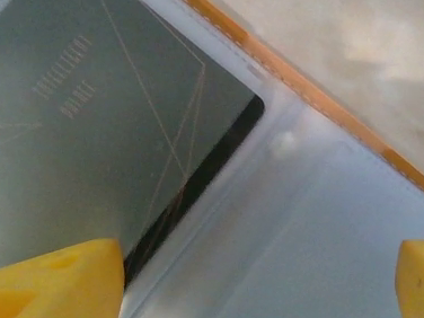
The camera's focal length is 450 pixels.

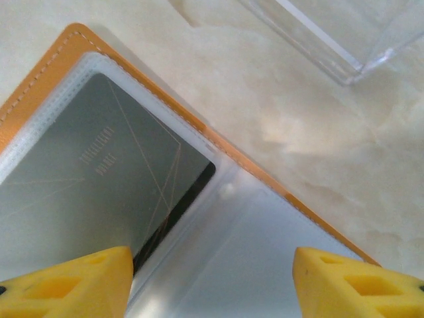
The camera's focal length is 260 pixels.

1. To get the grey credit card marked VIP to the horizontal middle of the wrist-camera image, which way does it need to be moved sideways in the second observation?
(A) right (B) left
A
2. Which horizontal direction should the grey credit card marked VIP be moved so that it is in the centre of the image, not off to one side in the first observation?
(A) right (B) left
A
